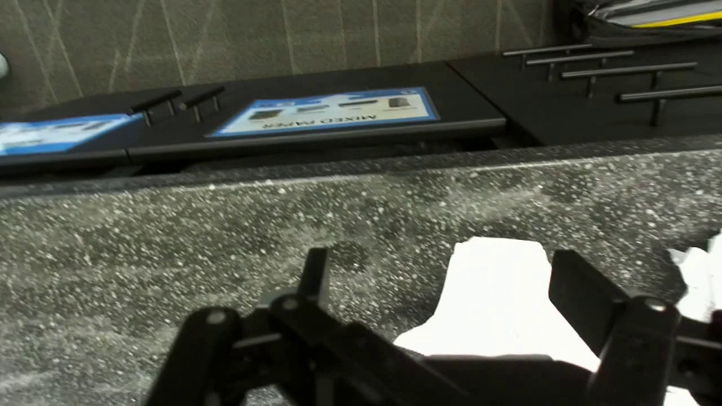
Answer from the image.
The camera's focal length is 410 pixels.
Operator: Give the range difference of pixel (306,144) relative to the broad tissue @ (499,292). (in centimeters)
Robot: 17.1 cm
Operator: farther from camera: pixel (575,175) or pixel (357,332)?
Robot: pixel (575,175)
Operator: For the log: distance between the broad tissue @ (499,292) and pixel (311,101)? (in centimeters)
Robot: 45.7 cm
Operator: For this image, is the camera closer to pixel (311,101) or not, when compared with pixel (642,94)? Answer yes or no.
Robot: no
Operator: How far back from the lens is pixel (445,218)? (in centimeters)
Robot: 32.4 cm
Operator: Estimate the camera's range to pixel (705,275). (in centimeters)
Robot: 29.3 cm
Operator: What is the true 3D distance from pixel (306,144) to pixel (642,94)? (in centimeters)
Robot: 34.2 cm
